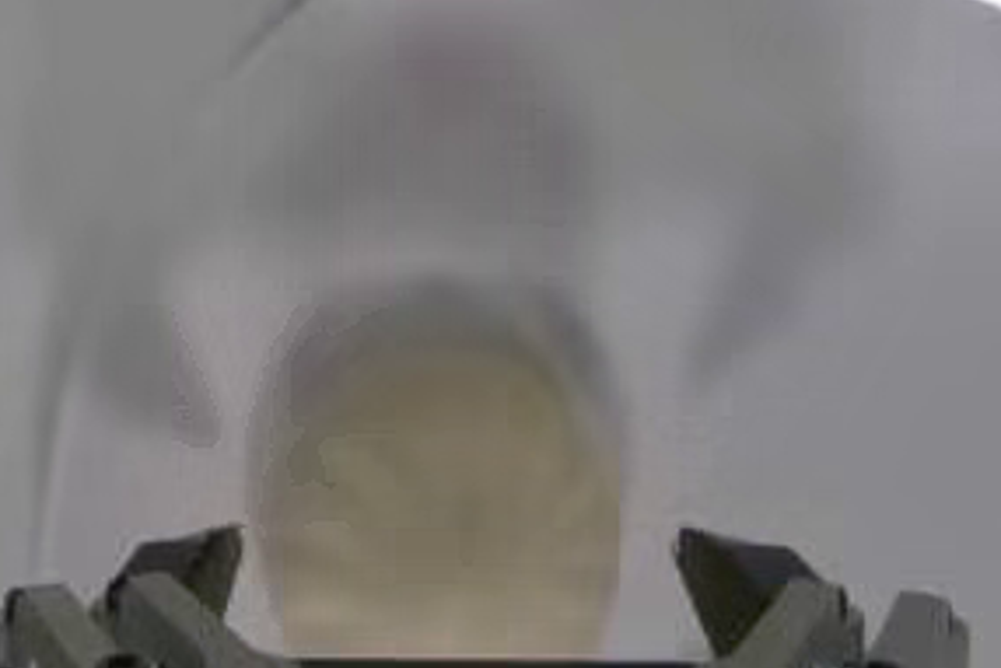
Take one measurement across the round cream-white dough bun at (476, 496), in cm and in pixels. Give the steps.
True size ≈ 8.4 cm
Opposite edges: (257, 496), (617, 496)
Size in pixels = 617 − 257 = 360 px
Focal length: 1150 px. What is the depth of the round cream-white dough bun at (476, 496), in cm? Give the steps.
Depth = focal length × true size / size in pixels = 1150 × 8.4 / 360 = 26.8 cm
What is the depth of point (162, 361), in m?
0.247
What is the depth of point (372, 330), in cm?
25.9
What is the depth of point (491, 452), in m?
0.263
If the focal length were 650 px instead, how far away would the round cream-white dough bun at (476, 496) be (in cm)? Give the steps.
Depth = focal length × true size / size in pixels = 650 × 8.4 / 360 = 15.2 cm
